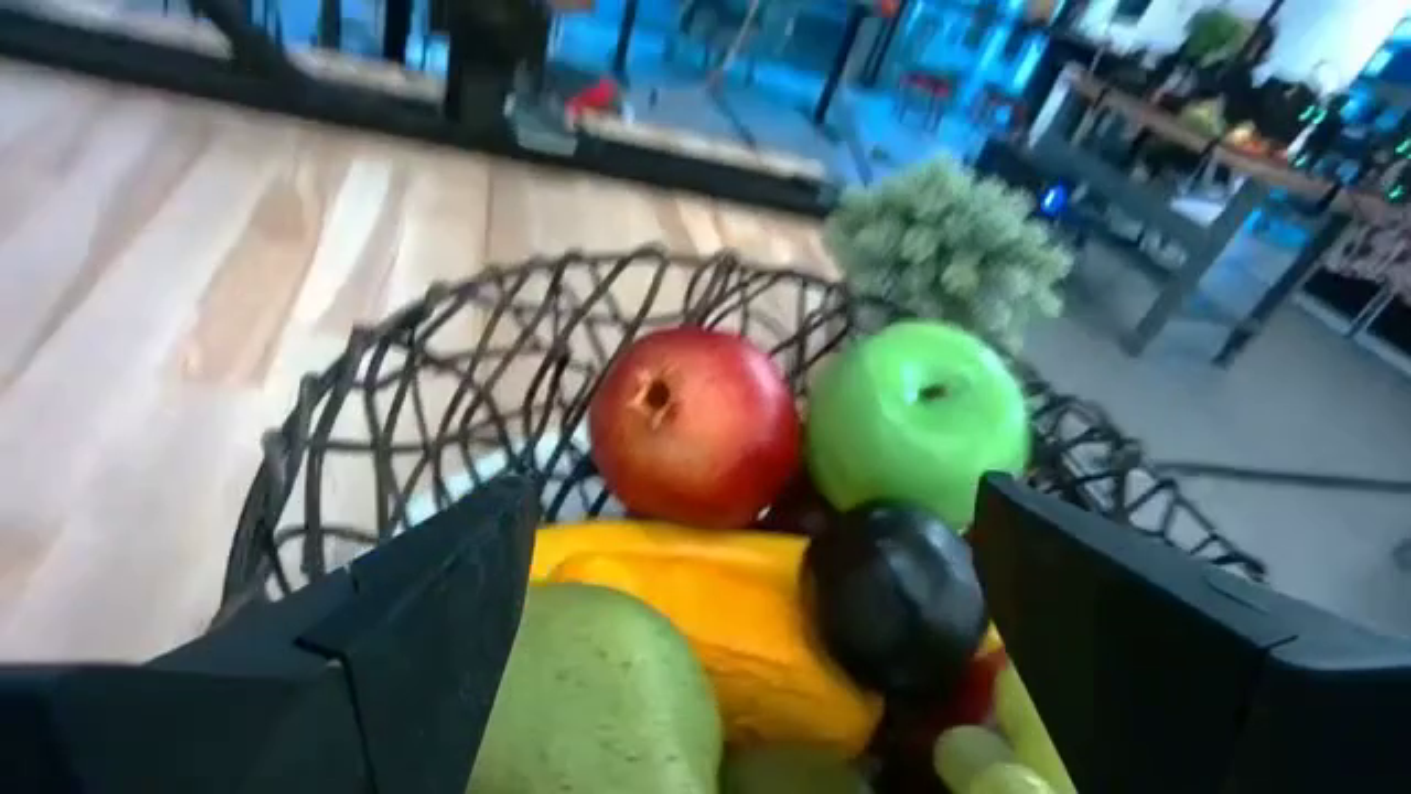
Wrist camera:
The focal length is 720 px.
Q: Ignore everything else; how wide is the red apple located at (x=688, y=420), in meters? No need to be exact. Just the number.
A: 0.08
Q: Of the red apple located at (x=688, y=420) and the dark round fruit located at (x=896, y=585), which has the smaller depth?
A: dark round fruit
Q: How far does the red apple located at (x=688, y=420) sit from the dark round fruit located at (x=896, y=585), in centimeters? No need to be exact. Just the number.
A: 8
